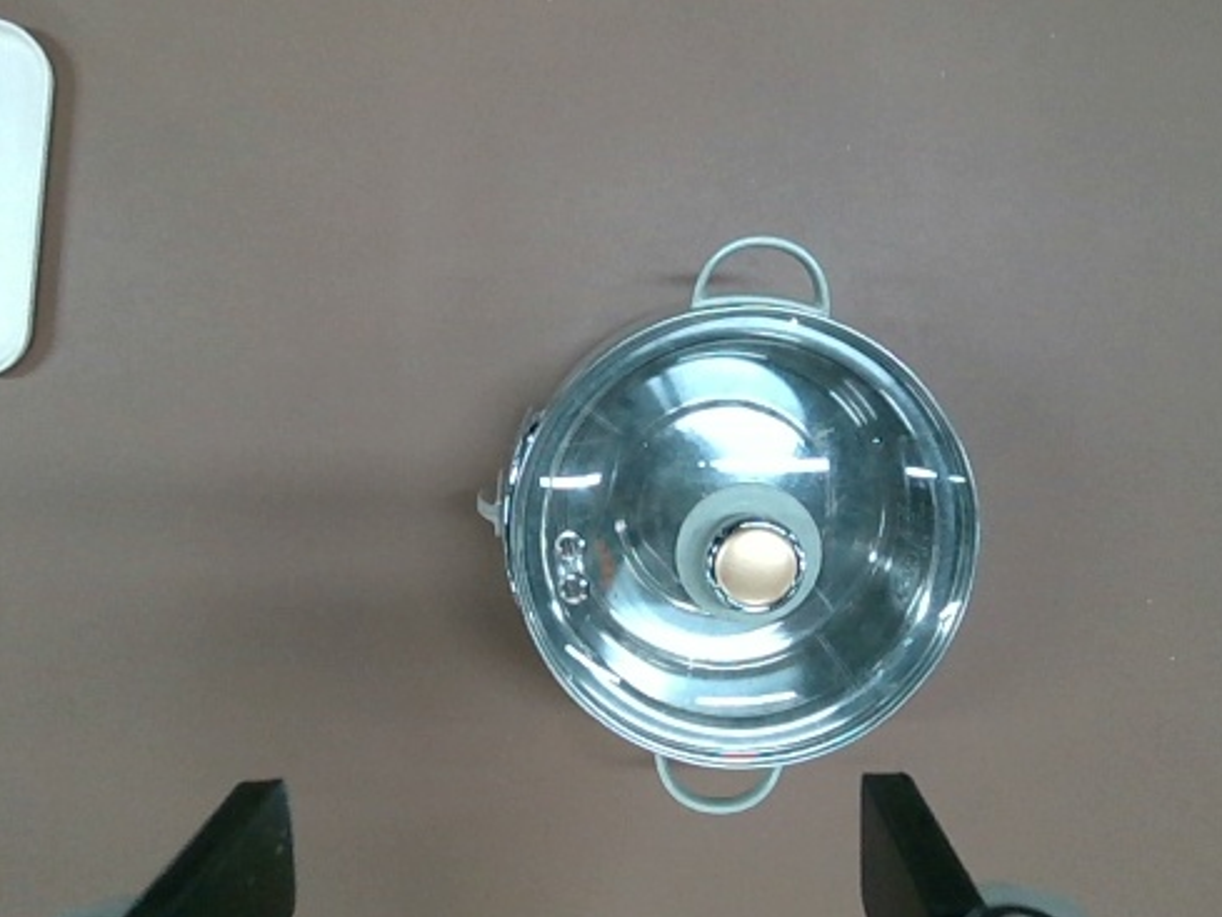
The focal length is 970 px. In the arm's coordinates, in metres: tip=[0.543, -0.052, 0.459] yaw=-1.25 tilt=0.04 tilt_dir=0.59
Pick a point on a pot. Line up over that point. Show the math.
Pot: pixel (745, 560)
Going straight down, the gripper lands at: (623, 484)
Error right in the image ≈ 0.058 m
Error up in the image ≈ -0.018 m
Image right, in the arm's axes = (cos(yaw), sin(yaw)) = (cos(-1.25), sin(-1.25)) = (0.315, -0.949)
Image up, in the arm's axes = (-sin(yaw), cos(yaw)) = (0.949, 0.315)
Move = error right × image right + error up × image up = 0.058 × (0.315, -0.949) + (-0.018) × (0.949, 0.315) = (0.001, -0.061) m
New position = tip + move = (0.543, -0.052) + (0.001, -0.061) = (0.544, -0.113) m
Distance to move = √(0.001² + (-0.061)²) = 0.061 m
Lined up before moving (within 0.02 m)? 0.061 ≥ 0.02, so no
